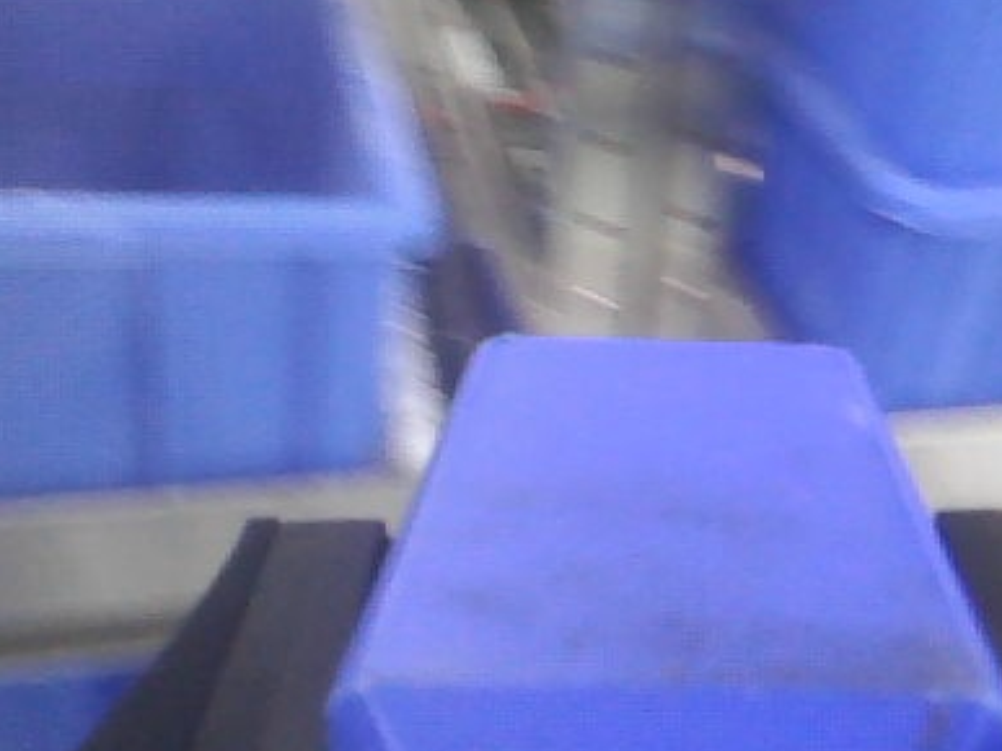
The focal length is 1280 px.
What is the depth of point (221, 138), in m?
0.87
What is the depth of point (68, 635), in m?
0.58
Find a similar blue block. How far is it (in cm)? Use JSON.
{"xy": [661, 583], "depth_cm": 9.0}
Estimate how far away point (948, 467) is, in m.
0.72
